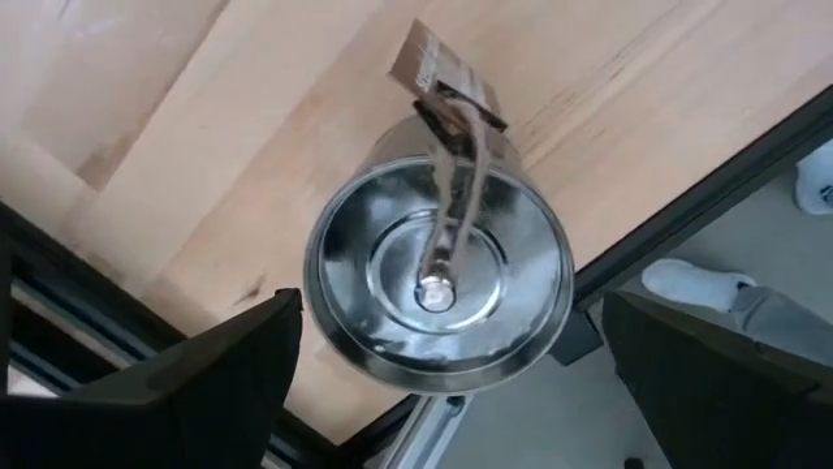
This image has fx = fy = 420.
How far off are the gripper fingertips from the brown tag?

61 mm.

